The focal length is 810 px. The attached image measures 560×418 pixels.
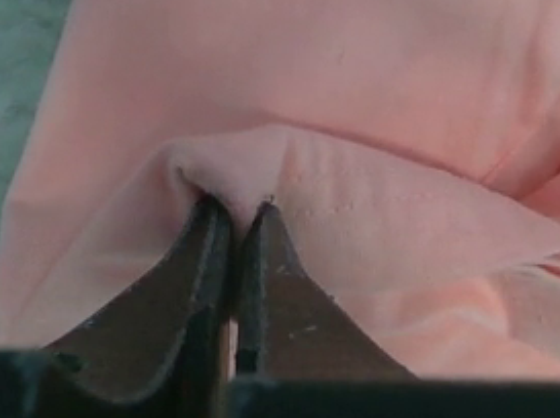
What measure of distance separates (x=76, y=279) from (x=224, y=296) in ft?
0.238

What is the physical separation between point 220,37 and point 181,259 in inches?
2.57

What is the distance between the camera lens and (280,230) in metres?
0.127

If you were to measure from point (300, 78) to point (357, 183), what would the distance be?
2.5 centimetres

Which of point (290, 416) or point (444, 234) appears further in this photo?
point (444, 234)

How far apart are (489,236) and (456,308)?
2.2 cm

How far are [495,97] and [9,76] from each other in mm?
108

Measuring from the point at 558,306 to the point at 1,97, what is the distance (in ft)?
0.448

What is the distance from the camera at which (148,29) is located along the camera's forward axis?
0.158 metres

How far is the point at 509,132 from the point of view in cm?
19.2

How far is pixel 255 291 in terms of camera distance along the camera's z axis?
0.332 ft

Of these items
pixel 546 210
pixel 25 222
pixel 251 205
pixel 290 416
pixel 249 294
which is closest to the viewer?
pixel 290 416

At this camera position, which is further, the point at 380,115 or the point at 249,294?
the point at 380,115

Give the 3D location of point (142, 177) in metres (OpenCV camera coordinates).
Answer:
(-0.026, -0.006, 0.155)

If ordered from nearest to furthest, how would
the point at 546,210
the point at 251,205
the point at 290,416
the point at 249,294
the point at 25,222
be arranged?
the point at 290,416 < the point at 249,294 < the point at 251,205 < the point at 25,222 < the point at 546,210

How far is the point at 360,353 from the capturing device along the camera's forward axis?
8.3 cm

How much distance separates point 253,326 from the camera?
91 millimetres

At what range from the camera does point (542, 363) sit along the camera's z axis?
0.212 m

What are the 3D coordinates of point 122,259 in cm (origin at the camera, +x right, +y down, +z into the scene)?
(-3.1, 1.0, 16.0)

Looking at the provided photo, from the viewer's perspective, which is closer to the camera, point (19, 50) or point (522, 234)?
point (19, 50)

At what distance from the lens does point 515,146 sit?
0.196 m

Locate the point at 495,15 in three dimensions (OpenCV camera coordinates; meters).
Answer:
(0.048, -0.043, 0.176)

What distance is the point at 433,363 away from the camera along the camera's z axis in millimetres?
205
